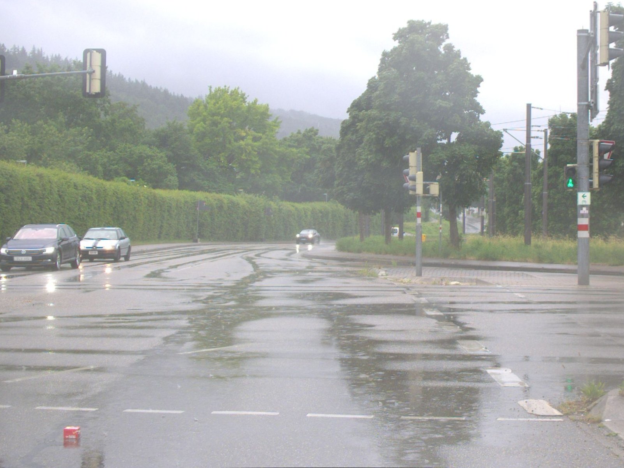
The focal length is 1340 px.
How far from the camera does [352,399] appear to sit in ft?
35.8

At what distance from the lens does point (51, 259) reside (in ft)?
137

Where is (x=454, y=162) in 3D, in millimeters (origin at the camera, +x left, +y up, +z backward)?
(-5571, 2759, -52014)

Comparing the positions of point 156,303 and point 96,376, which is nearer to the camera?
point 96,376

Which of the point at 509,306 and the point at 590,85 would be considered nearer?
the point at 509,306

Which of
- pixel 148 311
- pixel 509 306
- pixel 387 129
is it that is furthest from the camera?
pixel 387 129

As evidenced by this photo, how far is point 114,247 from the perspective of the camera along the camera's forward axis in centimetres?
5227

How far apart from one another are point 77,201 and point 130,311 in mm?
49009

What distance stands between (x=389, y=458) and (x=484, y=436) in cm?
123

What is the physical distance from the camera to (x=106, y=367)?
13.4 m

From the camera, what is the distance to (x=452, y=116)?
2059 inches

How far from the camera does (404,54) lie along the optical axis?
178 ft

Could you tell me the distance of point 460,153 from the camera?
51823 millimetres

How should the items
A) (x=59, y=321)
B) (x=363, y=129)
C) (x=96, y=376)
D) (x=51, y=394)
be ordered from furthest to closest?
(x=363, y=129) > (x=59, y=321) > (x=96, y=376) > (x=51, y=394)

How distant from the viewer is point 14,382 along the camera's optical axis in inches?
481

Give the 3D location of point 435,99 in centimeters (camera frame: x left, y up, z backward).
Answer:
(-488, 529, -5282)

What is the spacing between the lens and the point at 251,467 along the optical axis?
8044mm

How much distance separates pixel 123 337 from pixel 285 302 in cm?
739

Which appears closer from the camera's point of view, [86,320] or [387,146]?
[86,320]

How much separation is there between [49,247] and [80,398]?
31569 mm

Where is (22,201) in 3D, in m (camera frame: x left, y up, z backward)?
(12.44, 1.39, -57.66)

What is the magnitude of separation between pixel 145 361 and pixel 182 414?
398cm

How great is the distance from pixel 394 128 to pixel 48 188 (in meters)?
18.4
